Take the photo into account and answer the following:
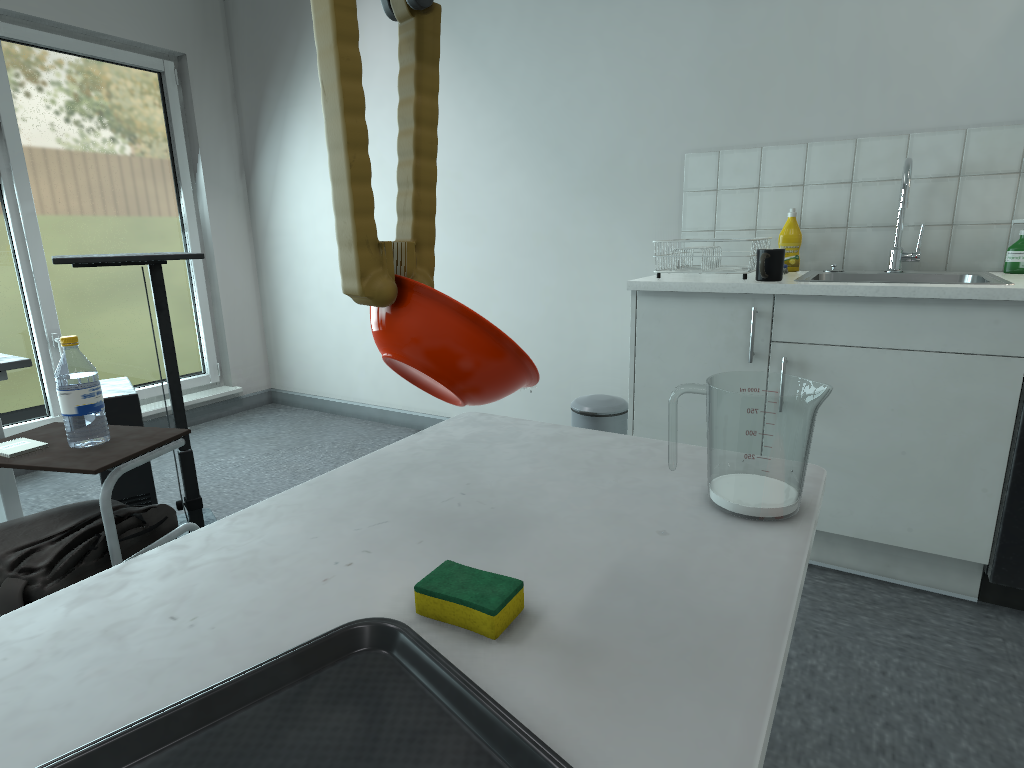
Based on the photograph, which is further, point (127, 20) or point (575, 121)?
point (127, 20)

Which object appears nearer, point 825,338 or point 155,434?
point 155,434

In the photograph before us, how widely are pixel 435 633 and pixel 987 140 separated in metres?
2.315

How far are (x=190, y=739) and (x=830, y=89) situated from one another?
8.135 feet

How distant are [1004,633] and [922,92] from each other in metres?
1.655

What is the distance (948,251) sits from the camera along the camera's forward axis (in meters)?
2.004

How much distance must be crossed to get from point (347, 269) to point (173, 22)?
3.851 m

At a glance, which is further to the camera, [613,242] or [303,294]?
[303,294]

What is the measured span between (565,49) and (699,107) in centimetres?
64.2

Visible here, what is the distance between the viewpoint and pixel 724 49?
7.275 ft

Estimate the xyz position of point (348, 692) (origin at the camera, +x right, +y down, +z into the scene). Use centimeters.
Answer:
(-11.5, 21.7, 42.2)

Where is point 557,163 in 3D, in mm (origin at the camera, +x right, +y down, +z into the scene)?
(201, -976, 2650)

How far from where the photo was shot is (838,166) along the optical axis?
2.109 metres

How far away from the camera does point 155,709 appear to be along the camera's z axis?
0.415 metres

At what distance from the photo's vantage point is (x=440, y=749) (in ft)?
1.224

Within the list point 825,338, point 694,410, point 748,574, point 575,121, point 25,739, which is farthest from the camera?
point 575,121

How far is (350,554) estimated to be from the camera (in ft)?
2.009

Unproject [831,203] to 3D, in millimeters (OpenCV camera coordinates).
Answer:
(1145, -647, 2144)

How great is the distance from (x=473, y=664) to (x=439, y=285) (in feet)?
9.188

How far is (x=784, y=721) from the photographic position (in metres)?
1.331

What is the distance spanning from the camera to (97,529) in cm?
124.6

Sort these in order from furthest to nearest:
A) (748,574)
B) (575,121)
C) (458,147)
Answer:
1. (458,147)
2. (575,121)
3. (748,574)

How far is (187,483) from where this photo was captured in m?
1.930
